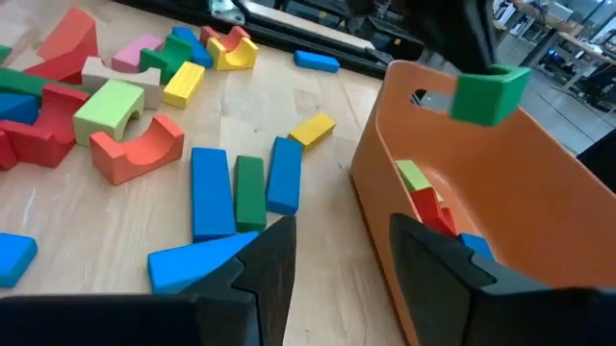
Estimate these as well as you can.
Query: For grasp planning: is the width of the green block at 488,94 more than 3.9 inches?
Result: nope
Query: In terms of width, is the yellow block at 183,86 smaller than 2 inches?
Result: yep
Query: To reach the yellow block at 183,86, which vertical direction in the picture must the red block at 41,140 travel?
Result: up
